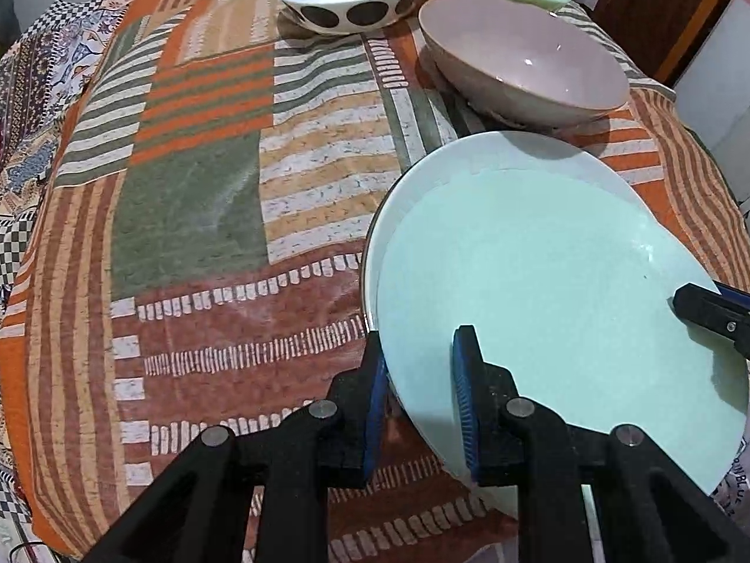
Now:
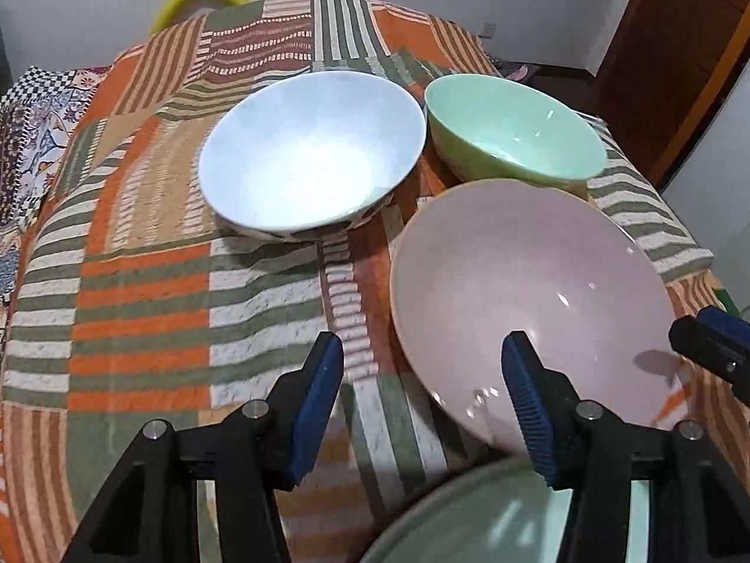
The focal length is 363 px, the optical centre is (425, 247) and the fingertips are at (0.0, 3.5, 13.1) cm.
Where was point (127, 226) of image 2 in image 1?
[199, 45]
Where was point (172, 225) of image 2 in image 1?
[240, 39]
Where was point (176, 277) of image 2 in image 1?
[246, 64]
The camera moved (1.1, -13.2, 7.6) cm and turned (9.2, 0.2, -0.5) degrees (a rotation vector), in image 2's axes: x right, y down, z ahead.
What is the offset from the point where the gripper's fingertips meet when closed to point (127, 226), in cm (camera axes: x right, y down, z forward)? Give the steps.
In image 1: (199, 45)
Lens distortion: too large to triangulate
Depth ≈ 20.2 cm
Right of the camera ≈ -22.2 cm
Down from the camera ≈ -1.5 cm
From the fingertips = (right, down, depth) − fingertips = (-22.2, -1.5, 20.2) − (0.0, 3.5, 13.1) = (-22.2, -5.0, 7.1) cm
Is that point where the fingertips would close? no
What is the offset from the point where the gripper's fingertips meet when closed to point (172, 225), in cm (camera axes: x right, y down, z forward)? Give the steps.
In image 1: (240, 39)
Lens distortion: too large to triangulate
Depth ≈ 21.1 cm
Right of the camera ≈ -18.0 cm
Down from the camera ≈ -1.5 cm
From the fingertips = (right, down, depth) − fingertips = (-18.0, -1.5, 21.1) − (0.0, 3.5, 13.1) = (-18.0, -5.0, 8.0) cm
Is that point where the fingertips would close? no
